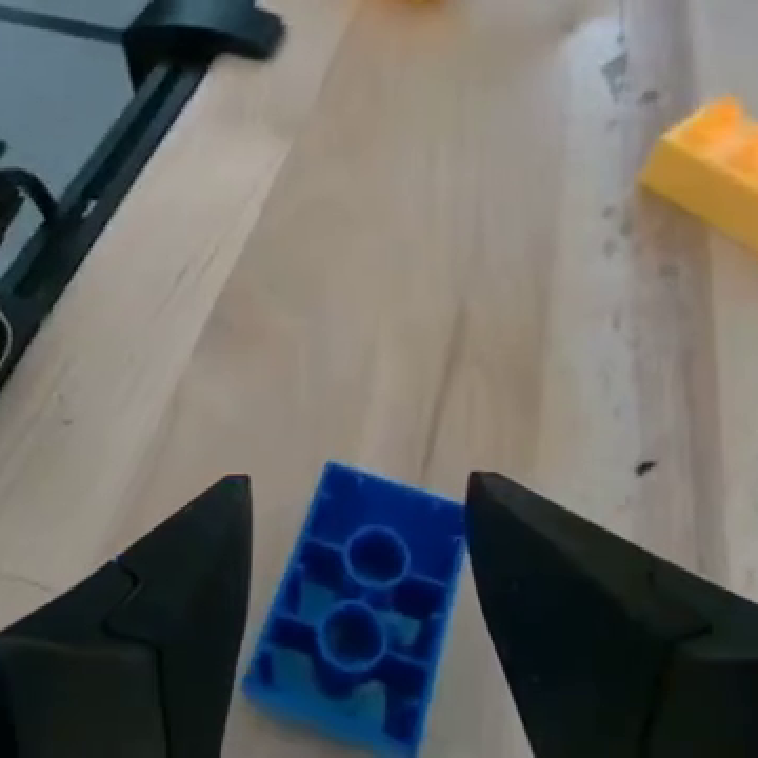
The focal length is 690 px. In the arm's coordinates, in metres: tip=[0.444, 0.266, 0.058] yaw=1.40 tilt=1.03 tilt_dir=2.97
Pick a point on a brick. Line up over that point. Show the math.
Brick: at (356, 607)
Spot straight below the gripper: (349, 569)
Gap right in the picture ≈ 0.000 m
Gap up in the picture ≈ -0.007 m
Picture right, in the arm's axes = (cos(yaw), sin(yaw)) = (cos(1.40), sin(1.40)) = (0.170, 0.985)
Picture up, in the arm's axes = (-sin(yaw), cos(yaw)) = (-0.985, 0.170)
Move = gap right × picture right + gap up × picture up = 0.000 × (0.170, 0.985) + (-0.007) × (-0.985, 0.170) = (0.007, -0.001) m
Goal = tip + move = (0.444, 0.266) + (0.007, -0.001) = (0.451, 0.265) m
Length of the move = √(0.007² + (-0.001)²) = 0.007 m
Already lined up (within 0.02 m)? 0.007 < 0.02, so yes
